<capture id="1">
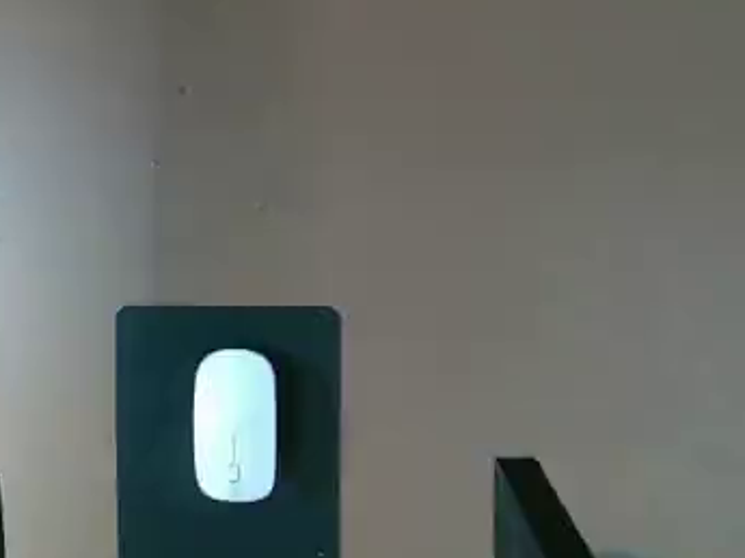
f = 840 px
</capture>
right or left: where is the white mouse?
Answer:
left
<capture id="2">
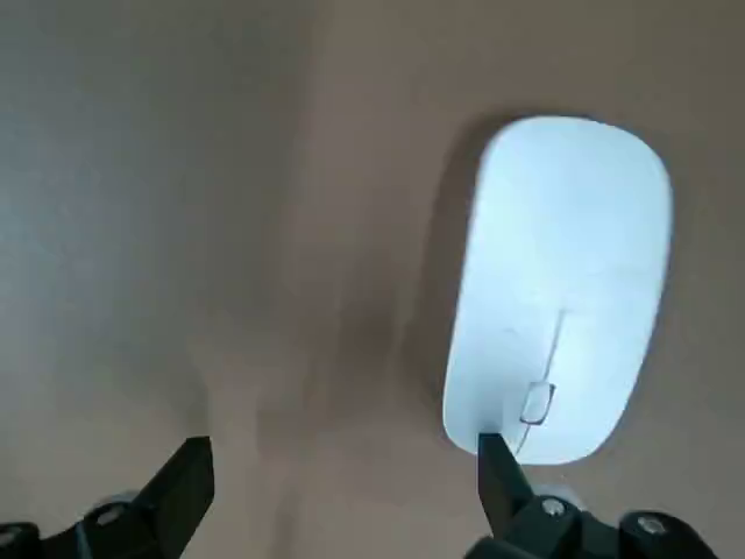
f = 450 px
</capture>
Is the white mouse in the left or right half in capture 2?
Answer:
right
